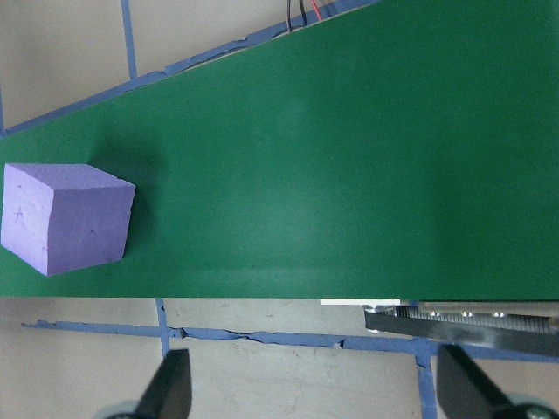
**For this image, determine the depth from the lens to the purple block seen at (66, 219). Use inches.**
Approx. 9.9 inches

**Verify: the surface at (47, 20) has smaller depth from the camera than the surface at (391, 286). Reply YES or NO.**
NO

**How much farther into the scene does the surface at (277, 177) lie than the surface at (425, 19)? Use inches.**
Approx. 1.7 inches

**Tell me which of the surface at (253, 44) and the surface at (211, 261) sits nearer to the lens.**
The surface at (211, 261)

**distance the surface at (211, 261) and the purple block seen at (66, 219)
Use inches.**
Approx. 3.7 inches

